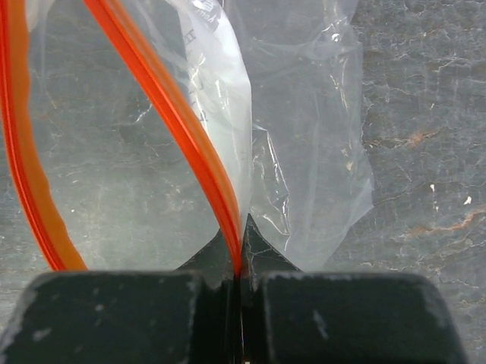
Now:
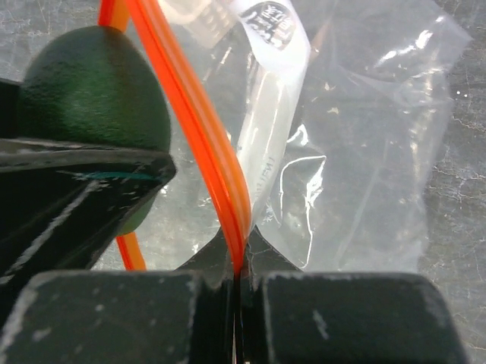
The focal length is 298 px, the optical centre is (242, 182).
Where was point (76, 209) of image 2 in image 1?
moved
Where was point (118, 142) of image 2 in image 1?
moved
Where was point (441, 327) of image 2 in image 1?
on the gripper
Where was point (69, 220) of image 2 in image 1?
moved
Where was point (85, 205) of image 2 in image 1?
moved
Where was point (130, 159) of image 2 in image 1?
moved
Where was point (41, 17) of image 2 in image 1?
out of view
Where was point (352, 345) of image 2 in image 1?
on the gripper
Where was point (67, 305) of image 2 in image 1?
on the gripper
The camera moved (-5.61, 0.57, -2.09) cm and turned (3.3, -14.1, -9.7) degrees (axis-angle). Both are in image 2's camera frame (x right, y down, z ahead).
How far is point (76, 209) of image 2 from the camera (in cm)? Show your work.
In image 1: it moved, so can't triangulate
Depth by eye ≈ 9.8 cm
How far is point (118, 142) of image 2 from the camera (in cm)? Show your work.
In image 1: it moved, so can't triangulate
Depth by eye ≈ 10.9 cm
